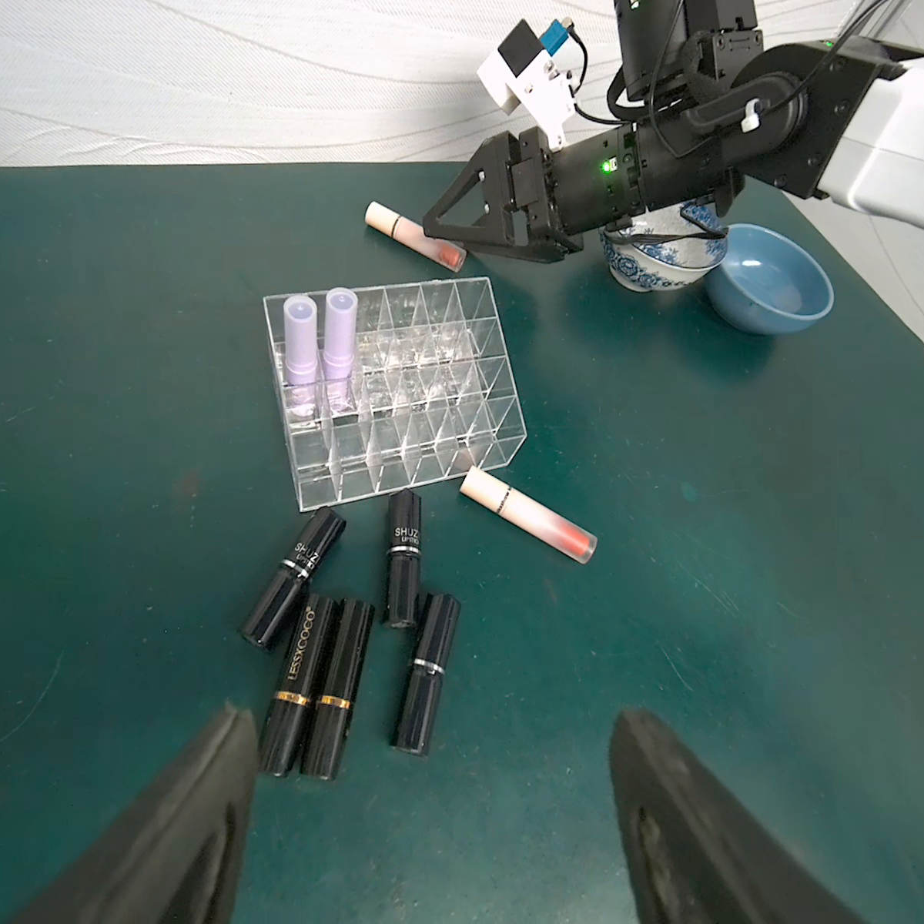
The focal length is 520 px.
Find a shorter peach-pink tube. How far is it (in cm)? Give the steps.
Pixel: (383, 219)
Edge pixels: (367, 210), (463, 263)
Size in pixels = sqrt((463 - 367)**2 + (263 - 210)**2) = 110 px
True size ~ 9.2 cm
Distance from the camera = focal length * true size / size in pixels = 520 * 9.2 / 110 = 43.5 cm
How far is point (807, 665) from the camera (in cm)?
33.3
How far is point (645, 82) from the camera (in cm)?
30.8
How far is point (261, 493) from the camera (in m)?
0.314
